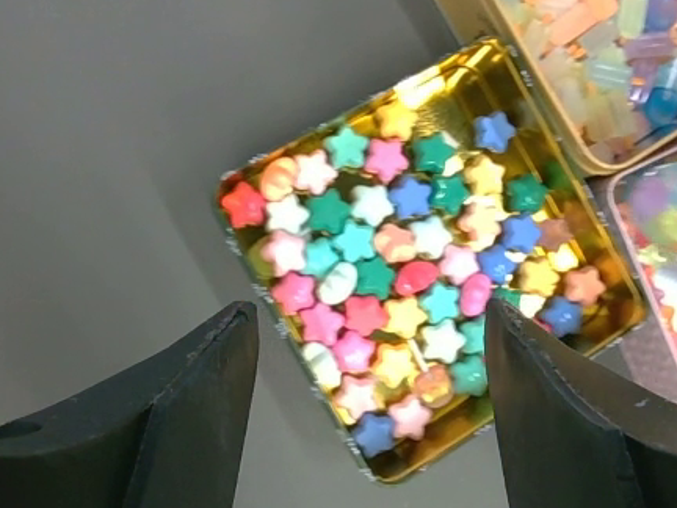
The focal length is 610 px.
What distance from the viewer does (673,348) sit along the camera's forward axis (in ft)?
1.044

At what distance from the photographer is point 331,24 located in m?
0.347

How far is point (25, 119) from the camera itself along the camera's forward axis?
0.326 m

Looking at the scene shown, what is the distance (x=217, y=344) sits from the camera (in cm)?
11.5

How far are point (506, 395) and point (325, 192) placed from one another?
0.220 m

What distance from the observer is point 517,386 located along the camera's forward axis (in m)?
0.112

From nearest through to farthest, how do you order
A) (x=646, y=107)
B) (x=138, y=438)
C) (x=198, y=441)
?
(x=138, y=438)
(x=198, y=441)
(x=646, y=107)

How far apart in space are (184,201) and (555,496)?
10.96 inches

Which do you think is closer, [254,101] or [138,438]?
[138,438]

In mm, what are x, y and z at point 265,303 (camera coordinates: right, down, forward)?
(-37, 25, 317)

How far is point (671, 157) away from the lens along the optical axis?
35.3 centimetres

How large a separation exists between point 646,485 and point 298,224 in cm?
27.2

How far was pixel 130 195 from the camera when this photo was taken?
332 mm

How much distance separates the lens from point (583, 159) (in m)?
0.310

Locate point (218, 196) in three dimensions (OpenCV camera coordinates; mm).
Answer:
(-59, -28, 306)

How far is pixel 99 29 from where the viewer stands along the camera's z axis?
33.2 cm

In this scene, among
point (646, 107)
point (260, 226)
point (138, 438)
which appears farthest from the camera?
point (646, 107)

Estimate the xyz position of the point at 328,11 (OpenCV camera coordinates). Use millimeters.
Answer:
(-6, -139, 347)

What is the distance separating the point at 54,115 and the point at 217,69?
8.9 cm

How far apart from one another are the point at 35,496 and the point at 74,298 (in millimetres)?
294

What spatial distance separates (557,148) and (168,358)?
0.268 metres

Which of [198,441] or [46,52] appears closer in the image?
[198,441]

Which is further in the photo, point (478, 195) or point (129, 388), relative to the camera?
point (478, 195)
